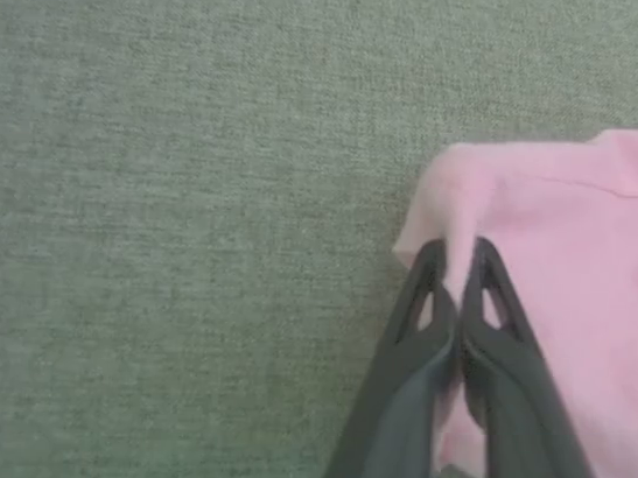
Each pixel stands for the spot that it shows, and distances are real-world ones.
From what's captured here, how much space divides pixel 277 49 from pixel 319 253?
0.06m

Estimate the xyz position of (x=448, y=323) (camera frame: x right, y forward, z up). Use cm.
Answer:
(1.9, 8.3, -1.2)

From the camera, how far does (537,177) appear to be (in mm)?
133

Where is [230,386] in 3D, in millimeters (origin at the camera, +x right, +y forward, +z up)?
(-17, 120, -29)

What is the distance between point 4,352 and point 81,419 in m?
0.02

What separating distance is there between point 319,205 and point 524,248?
49 mm

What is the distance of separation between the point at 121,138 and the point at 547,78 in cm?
11.2

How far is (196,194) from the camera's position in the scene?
0.13 metres

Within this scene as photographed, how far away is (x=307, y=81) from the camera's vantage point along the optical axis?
0.475ft

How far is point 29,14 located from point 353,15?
7.6cm

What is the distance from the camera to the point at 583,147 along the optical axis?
14.1 cm

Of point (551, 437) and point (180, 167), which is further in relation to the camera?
point (180, 167)

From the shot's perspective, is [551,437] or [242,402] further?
[242,402]

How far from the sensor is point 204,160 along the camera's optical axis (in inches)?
5.30

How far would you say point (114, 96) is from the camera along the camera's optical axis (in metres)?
0.14

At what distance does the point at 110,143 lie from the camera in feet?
0.44

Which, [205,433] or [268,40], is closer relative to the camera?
[205,433]

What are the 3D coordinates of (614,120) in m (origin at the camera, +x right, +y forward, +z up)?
(0.085, 0.152, 0.035)

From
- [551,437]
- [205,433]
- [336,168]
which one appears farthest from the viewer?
[336,168]

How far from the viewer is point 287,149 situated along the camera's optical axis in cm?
13.8

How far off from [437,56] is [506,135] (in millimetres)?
29

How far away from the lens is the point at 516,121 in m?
0.15

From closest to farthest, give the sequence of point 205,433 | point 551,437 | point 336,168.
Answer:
1. point 551,437
2. point 205,433
3. point 336,168
